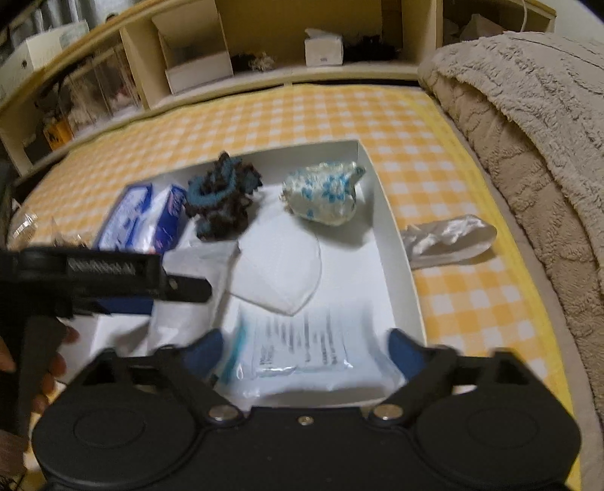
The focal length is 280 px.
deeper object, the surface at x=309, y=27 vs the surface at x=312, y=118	surface at x=309, y=27
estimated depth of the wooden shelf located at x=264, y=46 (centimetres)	62.7
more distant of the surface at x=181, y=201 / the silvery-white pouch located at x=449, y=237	surface at x=181, y=201
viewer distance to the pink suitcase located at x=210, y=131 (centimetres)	no pink suitcase in this image
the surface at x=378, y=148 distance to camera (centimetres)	36.4
